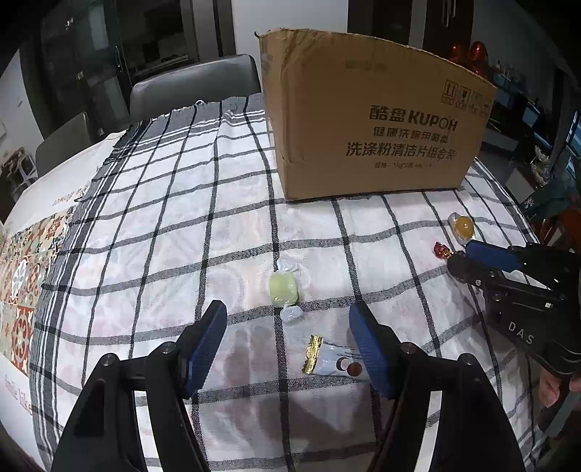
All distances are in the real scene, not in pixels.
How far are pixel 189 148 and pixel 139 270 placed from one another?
212 millimetres

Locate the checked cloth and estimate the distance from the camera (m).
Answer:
(163, 225), 0.204 m

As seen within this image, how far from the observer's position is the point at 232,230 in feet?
0.65

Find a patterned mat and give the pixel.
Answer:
(25, 276)

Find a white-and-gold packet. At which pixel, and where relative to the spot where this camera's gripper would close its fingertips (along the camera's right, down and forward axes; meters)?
[332,358], offset (0.028, 0.034, -0.005)

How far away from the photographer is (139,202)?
22.9cm

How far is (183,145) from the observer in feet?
0.99

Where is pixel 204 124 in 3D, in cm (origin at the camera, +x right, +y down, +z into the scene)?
(-15.5, -22.8, 35.0)

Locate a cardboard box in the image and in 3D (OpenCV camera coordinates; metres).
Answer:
(378,120), at (0.072, -0.101, 0.146)

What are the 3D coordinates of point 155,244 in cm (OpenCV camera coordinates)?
(-13.0, -0.3, 19.1)

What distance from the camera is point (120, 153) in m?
0.33

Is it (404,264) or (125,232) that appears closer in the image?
(404,264)

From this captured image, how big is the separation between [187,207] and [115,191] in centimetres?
15.6

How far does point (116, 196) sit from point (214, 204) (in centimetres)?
17.0

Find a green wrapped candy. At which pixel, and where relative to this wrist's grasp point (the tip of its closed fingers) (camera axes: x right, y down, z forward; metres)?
(284, 289), offset (-0.002, -0.006, 0.023)

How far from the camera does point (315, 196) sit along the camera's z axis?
0.677ft

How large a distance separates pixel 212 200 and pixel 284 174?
86 millimetres

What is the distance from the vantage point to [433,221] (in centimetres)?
20.0

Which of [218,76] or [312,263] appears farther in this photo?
[218,76]

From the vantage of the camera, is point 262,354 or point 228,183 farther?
point 228,183

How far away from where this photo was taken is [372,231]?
19.3 centimetres

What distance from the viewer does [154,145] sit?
32.1cm
